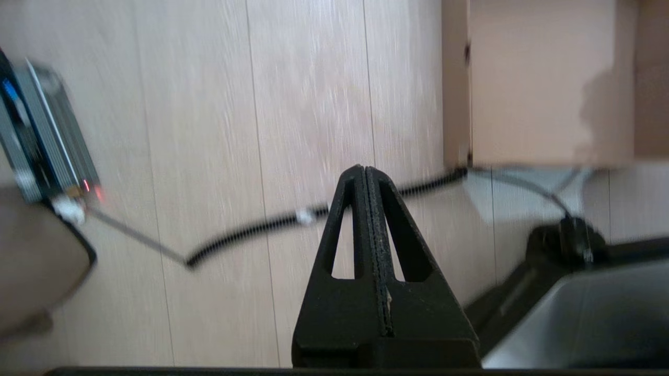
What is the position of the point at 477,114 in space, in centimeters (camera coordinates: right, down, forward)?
(25.3, -13.4, 58.3)

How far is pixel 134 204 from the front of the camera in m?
0.651

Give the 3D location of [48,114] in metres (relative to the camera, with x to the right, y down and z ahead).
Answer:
(-0.506, -0.138, 0.595)

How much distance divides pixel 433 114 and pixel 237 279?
0.481 m

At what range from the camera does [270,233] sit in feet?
2.100

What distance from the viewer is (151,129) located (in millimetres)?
629

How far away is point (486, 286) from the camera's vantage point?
1.994ft

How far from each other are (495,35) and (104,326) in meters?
0.932

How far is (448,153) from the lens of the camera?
577mm

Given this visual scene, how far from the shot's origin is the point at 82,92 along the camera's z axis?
2.054ft

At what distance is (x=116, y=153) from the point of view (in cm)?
63.9

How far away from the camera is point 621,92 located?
1.857ft

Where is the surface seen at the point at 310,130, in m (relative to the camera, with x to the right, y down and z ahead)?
(-0.040, -0.111, 0.611)

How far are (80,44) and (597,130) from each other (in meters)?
0.939

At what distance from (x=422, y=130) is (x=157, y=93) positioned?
48.8cm

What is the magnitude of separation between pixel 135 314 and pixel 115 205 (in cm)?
22.5

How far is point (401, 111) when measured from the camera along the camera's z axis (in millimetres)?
596

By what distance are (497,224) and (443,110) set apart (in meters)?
0.228
